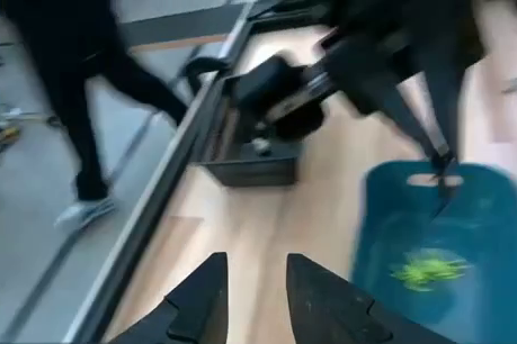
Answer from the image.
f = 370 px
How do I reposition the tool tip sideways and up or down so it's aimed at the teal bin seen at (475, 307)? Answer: Right 0.166 m; down 0.099 m.
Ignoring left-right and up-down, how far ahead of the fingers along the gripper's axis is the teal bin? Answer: ~0.119 m.
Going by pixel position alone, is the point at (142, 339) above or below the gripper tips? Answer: Below.
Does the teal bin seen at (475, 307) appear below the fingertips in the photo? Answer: Yes.
